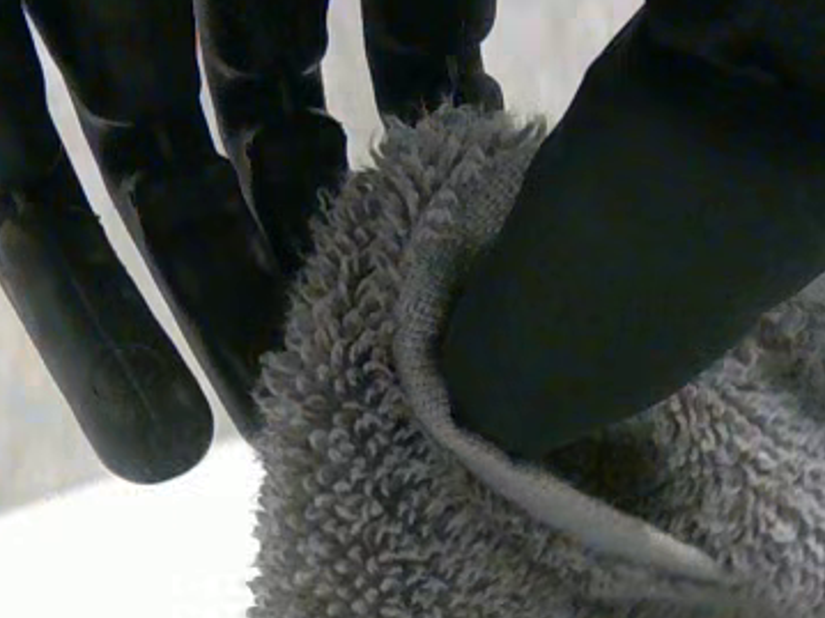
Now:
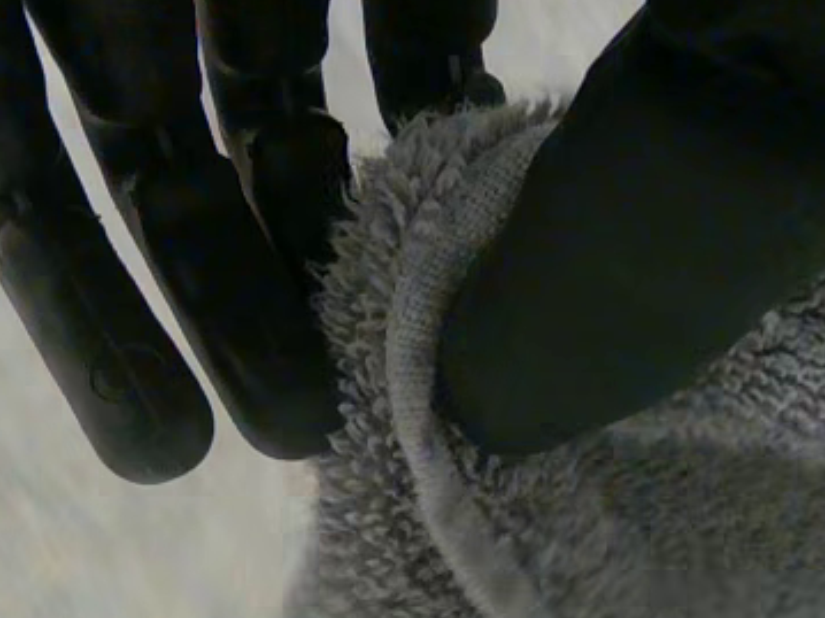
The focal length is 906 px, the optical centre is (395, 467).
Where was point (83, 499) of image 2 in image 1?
out of view
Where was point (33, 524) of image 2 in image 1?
out of view
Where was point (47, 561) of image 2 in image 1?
out of view
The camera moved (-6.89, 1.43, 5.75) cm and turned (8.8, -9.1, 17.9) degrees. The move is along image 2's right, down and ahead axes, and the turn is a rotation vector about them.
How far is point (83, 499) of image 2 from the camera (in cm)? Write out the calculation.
Same point in image 1: out of view, so can't triangulate
Depth ~ 58.3 cm
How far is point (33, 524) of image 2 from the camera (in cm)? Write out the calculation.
Same point in image 1: out of view, so can't triangulate
Depth ~ 57.5 cm
